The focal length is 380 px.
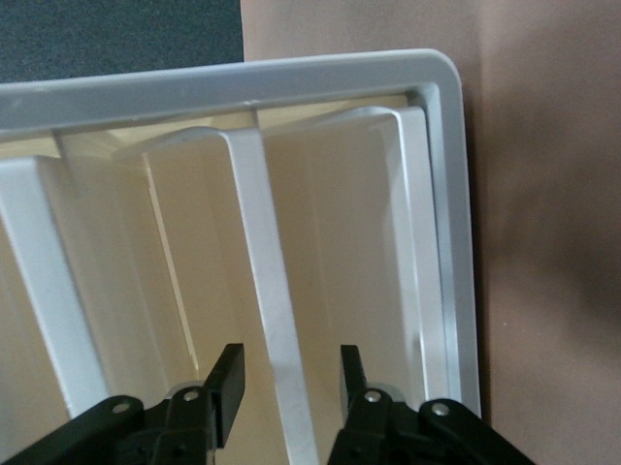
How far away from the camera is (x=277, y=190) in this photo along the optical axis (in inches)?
10.33

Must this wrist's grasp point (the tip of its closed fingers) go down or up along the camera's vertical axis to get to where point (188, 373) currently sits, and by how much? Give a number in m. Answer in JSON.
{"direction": "down", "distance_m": 0.036}

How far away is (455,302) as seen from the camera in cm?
16.2

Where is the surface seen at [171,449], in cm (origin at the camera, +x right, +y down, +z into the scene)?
(-3.3, 5.0, 8.7)

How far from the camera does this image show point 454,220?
0.16 meters

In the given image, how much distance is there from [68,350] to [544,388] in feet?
0.55

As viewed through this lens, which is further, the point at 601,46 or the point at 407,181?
the point at 407,181

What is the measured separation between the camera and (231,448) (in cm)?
25.9

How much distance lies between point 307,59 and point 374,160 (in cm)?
6.2

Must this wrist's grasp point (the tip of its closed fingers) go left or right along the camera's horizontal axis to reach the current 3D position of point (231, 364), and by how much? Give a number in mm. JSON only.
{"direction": "left", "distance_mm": 21}

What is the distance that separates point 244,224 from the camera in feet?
0.41

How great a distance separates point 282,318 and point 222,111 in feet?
0.24

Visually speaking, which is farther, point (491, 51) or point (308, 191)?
point (308, 191)

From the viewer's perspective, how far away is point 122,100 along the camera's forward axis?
0.358ft

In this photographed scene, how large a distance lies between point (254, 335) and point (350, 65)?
105mm

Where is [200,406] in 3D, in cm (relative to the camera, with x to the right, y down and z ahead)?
(-3.4, 5.1, 11.3)

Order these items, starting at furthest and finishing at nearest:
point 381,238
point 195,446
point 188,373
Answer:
point 188,373
point 381,238
point 195,446

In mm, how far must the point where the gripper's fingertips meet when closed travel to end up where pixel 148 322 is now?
80

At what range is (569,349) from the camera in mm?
132

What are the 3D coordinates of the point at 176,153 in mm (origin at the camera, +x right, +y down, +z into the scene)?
(-88, -53, 239)

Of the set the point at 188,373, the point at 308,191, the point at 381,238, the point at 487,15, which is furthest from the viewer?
the point at 188,373

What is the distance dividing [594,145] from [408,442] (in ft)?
0.34

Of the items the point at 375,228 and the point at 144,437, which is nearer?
the point at 144,437

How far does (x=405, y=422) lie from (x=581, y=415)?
72mm

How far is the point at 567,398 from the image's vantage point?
0.448ft

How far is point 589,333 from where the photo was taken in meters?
0.12

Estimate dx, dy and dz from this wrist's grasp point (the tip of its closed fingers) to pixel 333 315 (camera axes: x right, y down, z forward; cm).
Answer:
(2.4, -0.6, 10.5)
